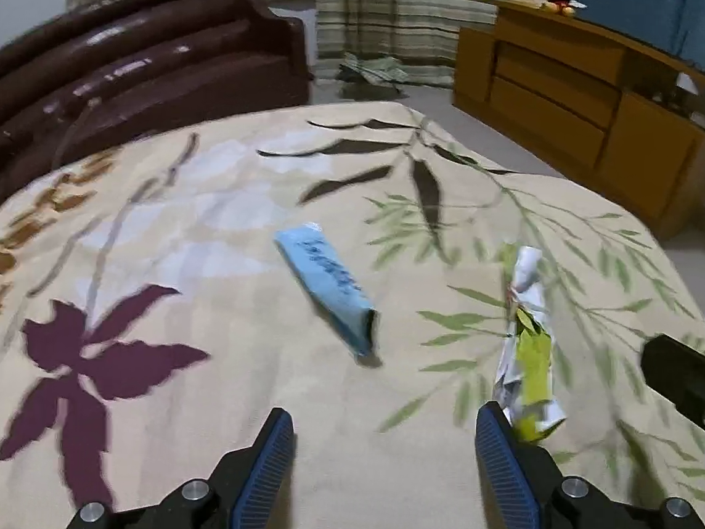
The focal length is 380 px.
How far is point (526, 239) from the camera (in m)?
0.188
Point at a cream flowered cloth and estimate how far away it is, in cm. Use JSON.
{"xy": [116, 333], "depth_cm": 14.2}
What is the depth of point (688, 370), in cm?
8.5
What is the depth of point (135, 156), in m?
0.296
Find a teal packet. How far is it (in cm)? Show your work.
Pixel: (304, 246)
Edges: (315, 299), (351, 275)
Apparent span = √((351 - 315)² + (299 - 275)²) = 43 px
True span ≈ 1.8 cm
Depth = focal length × true span / apparent span = 380 × 1.8 / 43 = 15.9 cm
